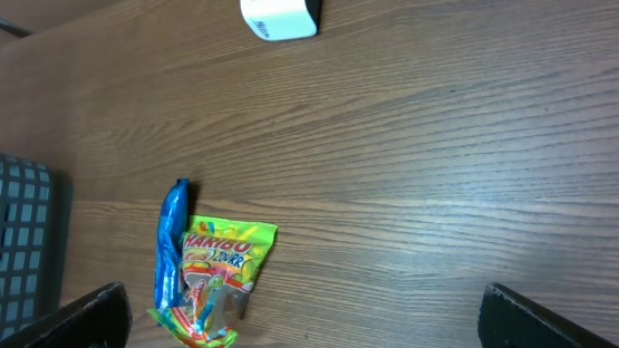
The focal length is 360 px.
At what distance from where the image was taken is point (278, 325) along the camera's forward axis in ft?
1.384

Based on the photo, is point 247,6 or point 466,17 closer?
point 466,17

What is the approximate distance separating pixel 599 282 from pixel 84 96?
796 millimetres

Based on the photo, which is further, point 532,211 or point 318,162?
point 318,162

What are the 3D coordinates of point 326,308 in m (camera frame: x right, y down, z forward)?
(0.018, 0.148, 0.401)

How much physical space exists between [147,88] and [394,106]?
414 mm

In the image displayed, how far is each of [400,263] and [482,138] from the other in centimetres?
14.9

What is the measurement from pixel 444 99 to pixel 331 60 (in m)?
0.146

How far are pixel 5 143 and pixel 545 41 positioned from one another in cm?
99.3

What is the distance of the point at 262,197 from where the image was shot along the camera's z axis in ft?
1.506

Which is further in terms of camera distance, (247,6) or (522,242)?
(247,6)

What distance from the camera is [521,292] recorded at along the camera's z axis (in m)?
0.326

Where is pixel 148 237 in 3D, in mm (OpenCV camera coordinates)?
(-240, 94, 535)

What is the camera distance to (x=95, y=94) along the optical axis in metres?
0.655

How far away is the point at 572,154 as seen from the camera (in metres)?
0.325

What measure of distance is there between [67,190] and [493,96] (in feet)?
2.250

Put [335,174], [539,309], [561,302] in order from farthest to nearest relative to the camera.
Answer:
1. [335,174]
2. [561,302]
3. [539,309]

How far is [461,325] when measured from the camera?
34.2 cm

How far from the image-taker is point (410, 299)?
36.4 cm

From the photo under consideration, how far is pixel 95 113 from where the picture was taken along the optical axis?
644 mm

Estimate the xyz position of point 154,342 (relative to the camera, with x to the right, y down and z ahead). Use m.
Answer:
(-0.216, 0.236, 0.499)

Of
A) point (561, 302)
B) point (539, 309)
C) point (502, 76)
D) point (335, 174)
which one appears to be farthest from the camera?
point (335, 174)

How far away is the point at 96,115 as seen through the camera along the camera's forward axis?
0.642m
